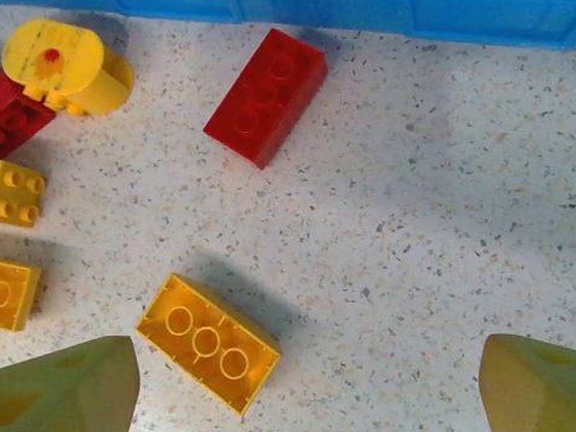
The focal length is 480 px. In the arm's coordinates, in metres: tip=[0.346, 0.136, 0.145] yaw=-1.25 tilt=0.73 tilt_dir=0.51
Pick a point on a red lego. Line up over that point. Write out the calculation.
Red lego: pixel (281, 79)
Where the gripper would land: (355, 330)
Error right in the picture ≈ -0.030 m
Error up in the picture ≈ 0.119 m
Picture right, in the arm's axes = (cos(yaw), sin(yaw)) = (cos(-1.25), sin(-1.25)) = (0.315, -0.949)
Picture up, in the arm's axes = (-sin(yaw), cos(yaw)) = (0.949, 0.315)
Move = error right × picture right + error up × picture up = -0.030 × (0.315, -0.949) + 0.119 × (0.949, 0.315) = (0.103, 0.066) m
New position = tip + move = (0.346, 0.136) + (0.103, 0.066) = (0.449, 0.202) m
Length of the move = √(0.103² + 0.066²) = 0.122 m
Lined up already (within 0.02 m)? 0.122 ≥ 0.02, so no
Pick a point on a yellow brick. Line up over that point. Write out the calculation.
Yellow brick: pixel (205, 336)
Where the gripper would land: (355, 330)
Error right in the picture ≈ -0.067 m
Error up in the picture ≈ -0.001 m
Picture right, in the arm's axes = (cos(yaw), sin(yaw)) = (cos(-1.25), sin(-1.25)) = (0.315, -0.949)
Picture up, in the arm's axes = (-sin(yaw), cos(yaw)) = (0.949, 0.315)
Move = error right × picture right + error up × picture up = -0.067 × (0.315, -0.949) + (-0.001) × (0.949, 0.315) = (-0.022, 0.063) m
New position = tip + move = (0.346, 0.136) + (-0.022, 0.063) = (0.324, 0.199) m
Length of the move = √((-0.022)² + 0.063²) = 0.067 m
Lined up already (within 0.02 m)? 0.067 ≥ 0.02, so no
